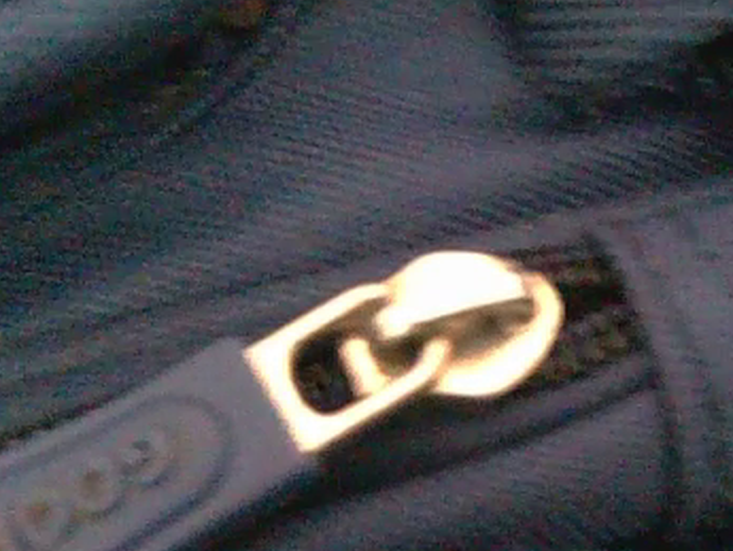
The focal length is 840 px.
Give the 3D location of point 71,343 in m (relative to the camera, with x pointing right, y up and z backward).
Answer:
(-0.037, -0.009, -0.109)

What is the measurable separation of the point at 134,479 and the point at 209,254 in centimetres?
3.1

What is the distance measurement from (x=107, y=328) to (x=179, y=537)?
1.16 inches

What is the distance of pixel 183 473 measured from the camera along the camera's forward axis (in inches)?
3.80

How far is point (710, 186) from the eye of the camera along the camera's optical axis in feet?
0.362

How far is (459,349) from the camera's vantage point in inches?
3.99

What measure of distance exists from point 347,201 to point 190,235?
0.069ft

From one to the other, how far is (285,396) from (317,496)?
1.3 centimetres

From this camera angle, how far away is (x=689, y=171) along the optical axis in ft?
0.364

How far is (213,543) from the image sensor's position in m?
0.096

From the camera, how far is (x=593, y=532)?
0.322ft

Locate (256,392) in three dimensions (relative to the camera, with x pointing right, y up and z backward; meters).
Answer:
(-0.013, -0.014, -0.099)

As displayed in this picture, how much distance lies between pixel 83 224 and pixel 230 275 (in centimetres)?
2.0

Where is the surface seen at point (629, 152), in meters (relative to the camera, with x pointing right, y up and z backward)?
(0.036, 0.017, -0.112)

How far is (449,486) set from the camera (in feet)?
0.326

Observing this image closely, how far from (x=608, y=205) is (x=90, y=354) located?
0.070 m

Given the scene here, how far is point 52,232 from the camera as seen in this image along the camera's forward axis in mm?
111

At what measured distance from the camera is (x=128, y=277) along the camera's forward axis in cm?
11.1
